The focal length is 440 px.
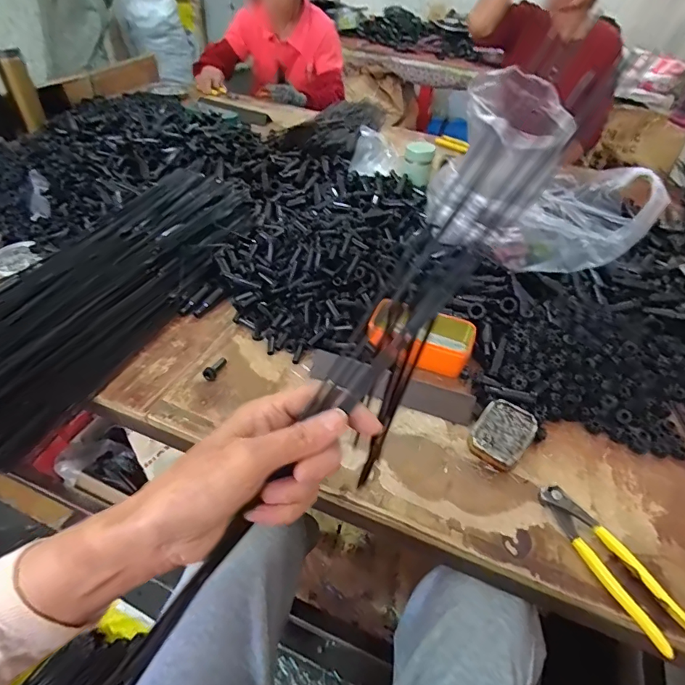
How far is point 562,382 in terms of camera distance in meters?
0.582

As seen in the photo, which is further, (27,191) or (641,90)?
(641,90)

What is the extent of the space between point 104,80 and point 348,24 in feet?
4.638

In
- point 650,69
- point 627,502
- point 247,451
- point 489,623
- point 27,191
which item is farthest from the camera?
point 650,69

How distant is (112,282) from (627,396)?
718mm

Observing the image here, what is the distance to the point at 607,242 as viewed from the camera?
61.5 cm

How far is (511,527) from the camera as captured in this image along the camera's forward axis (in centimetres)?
46.8

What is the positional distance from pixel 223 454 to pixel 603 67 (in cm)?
156.5

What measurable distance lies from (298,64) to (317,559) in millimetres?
1561

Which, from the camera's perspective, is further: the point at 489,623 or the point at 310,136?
the point at 310,136

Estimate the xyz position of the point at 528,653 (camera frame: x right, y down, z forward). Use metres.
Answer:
(0.188, 0.315, 0.446)

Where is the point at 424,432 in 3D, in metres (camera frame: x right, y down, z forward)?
(0.103, 0.112, 0.552)

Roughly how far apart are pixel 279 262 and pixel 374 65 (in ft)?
6.426

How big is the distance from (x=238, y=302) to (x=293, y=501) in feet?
1.513

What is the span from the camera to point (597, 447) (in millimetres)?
545

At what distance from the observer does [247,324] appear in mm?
655

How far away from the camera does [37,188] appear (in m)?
0.828

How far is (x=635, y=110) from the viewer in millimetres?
1564

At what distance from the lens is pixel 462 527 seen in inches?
18.43

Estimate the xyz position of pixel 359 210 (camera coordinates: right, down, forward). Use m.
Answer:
(0.032, -0.249, 0.832)

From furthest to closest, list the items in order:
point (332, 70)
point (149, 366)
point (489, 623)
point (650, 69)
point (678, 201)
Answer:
point (650, 69) > point (332, 70) > point (678, 201) > point (149, 366) > point (489, 623)

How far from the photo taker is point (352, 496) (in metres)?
0.485
